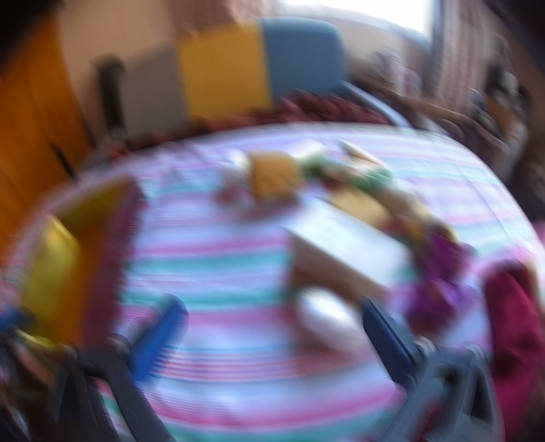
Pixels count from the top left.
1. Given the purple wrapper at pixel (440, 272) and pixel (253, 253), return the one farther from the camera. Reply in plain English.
Given the purple wrapper at pixel (440, 272) and pixel (253, 253), the farther one from the lens is pixel (253, 253).
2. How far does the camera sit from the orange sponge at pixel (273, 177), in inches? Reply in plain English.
From where the picture was taken, the orange sponge at pixel (273, 177) is about 10.3 inches away.
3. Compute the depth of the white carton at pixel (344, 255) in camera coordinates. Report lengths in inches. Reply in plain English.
The white carton at pixel (344, 255) sits 6.5 inches from the camera.
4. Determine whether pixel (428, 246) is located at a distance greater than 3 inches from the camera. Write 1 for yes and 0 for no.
1
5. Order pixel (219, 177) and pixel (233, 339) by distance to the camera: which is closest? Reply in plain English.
Comparing pixel (219, 177) with pixel (233, 339), the nearer to the camera is pixel (233, 339).
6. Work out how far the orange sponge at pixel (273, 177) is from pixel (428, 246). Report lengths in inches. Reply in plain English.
The 3D distance between the orange sponge at pixel (273, 177) and pixel (428, 246) comes to 8.0 inches.
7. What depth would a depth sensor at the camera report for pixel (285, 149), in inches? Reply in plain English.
The camera sees pixel (285, 149) at a depth of 14.7 inches.
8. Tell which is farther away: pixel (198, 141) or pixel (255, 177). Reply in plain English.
In terms of distance to the camera, between pixel (198, 141) and pixel (255, 177) the larger belongs to pixel (198, 141).
